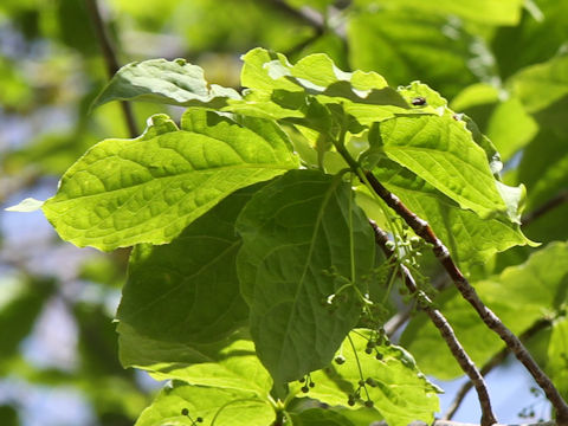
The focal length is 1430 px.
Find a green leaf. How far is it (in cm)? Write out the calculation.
Position in the image: (161, 181)
Endpoints: (50, 219), (279, 139)
Apparent size = √((279 - 50)² + (219 - 139)²) = 243 px
Actual size ≈ 11.0 cm
Distance = focal length · actual size / apparent size = 1430 · 11.0 / 243 = 64.7 cm
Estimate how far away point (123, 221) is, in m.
0.65
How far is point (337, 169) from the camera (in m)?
0.67
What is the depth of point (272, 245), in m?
0.63
